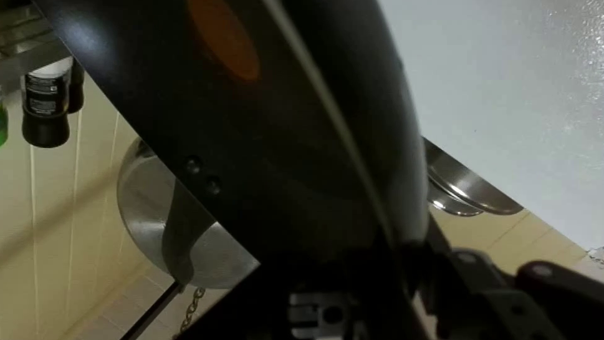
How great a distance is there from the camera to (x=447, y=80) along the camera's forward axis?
20.87 inches

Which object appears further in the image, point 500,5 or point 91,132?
point 91,132

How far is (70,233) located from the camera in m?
0.877

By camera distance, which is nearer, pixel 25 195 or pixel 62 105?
pixel 62 105

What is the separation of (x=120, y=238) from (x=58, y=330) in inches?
11.09

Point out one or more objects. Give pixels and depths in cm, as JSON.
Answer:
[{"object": "metal pot", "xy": [151, 210], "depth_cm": 53.8}]

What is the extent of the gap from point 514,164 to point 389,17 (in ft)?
0.765

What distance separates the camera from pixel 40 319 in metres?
0.995

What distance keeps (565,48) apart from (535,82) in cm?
4.4

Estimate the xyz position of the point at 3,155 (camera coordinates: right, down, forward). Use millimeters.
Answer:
(-375, -18, 590)

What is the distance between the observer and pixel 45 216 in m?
0.768

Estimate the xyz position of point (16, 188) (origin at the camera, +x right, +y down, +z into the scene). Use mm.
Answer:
(-400, 26, 655)

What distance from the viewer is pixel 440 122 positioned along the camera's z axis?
56.8 cm

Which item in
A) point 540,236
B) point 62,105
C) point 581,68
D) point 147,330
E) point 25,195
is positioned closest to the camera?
point 581,68

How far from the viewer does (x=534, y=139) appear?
523 mm

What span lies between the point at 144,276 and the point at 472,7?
1.206 meters

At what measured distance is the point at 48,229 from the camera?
2.612 feet

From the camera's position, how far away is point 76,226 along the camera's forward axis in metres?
0.880
